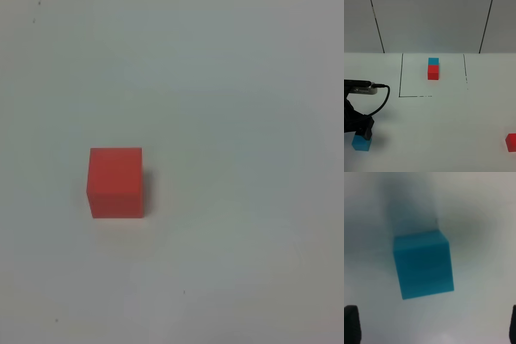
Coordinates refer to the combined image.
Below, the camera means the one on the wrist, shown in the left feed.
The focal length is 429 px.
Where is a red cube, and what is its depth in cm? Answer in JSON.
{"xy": [116, 181], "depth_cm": 33.0}
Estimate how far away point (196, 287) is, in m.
0.311
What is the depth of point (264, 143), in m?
0.390
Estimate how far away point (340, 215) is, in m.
0.340
